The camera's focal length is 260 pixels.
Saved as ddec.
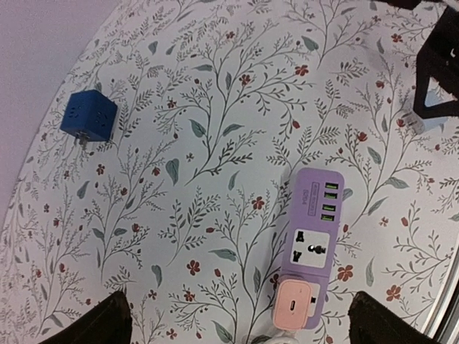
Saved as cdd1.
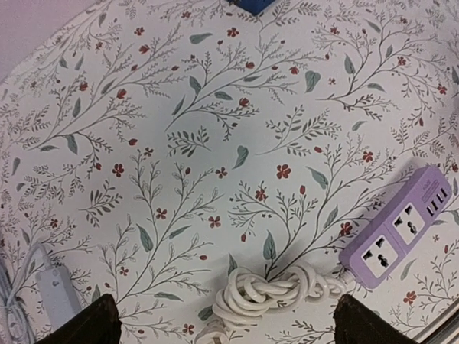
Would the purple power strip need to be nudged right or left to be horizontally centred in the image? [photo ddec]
left
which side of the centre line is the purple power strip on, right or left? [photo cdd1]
right
